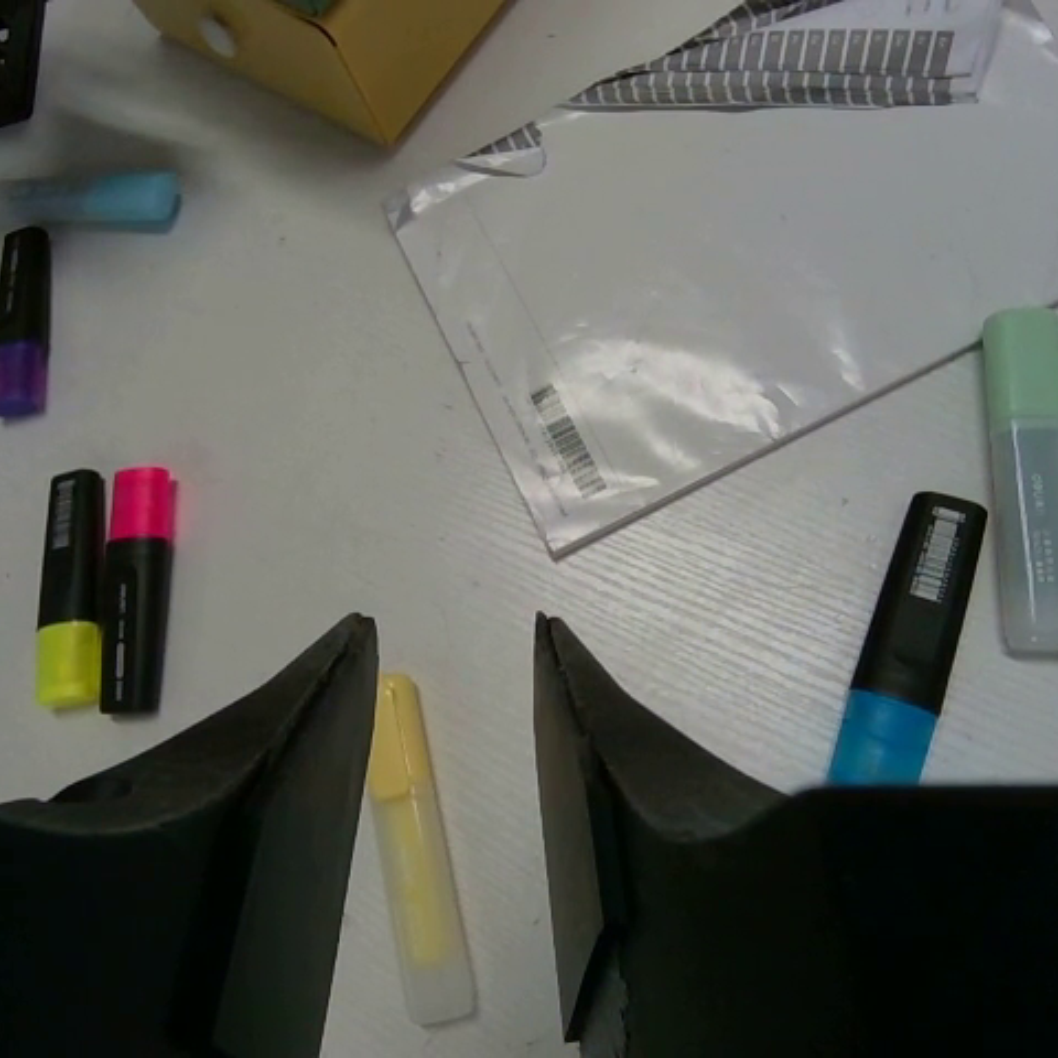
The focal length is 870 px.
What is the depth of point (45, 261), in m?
0.44
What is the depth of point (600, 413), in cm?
33.8
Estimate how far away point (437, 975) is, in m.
0.29
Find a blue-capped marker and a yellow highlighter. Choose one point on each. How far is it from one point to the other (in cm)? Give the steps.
Blue-capped marker: pixel (913, 638), depth ≈ 27.6 cm
Yellow highlighter: pixel (428, 926), depth ≈ 29.3 cm
Gap in the image plane ≈ 18.6 cm
Depth gap = 29.3 − 27.6 = 1.7 cm
Distance = √(gap in the image plane² + depth gap²) = √(18.6² + 1.7²) = 18.7 cm
